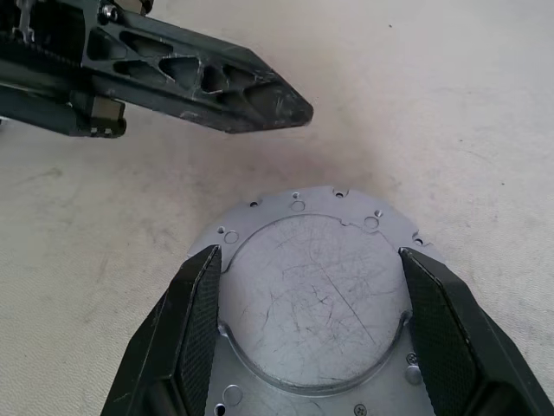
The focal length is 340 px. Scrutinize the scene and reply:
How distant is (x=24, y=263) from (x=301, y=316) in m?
0.130

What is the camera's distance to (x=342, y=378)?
0.085 metres

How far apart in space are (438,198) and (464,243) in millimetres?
25

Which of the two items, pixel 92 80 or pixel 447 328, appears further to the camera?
pixel 92 80

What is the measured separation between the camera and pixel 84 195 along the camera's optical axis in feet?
0.564

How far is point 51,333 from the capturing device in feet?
0.419

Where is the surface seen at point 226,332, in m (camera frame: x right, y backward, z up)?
(-0.013, -0.096, -0.035)

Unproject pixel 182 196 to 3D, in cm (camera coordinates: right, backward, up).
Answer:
(-4.4, -16.7, 0.6)

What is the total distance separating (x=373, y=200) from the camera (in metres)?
0.120

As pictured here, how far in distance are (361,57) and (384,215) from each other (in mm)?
146

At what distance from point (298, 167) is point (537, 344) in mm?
115

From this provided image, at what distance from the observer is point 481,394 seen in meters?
0.063

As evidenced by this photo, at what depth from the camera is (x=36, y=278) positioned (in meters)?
0.144

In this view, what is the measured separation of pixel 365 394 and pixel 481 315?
35mm

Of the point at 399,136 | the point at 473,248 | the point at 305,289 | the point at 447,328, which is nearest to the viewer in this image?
the point at 447,328

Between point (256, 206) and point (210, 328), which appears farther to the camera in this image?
point (256, 206)

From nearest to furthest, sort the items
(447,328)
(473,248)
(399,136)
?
1. (447,328)
2. (473,248)
3. (399,136)

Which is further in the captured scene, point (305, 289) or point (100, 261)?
point (100, 261)

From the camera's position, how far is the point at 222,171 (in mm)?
173

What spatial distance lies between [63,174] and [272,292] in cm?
14.5

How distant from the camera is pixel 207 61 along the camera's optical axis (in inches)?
3.70

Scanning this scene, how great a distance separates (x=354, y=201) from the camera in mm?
120

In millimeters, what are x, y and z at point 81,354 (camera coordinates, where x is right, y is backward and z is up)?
(-69, -122, -53)
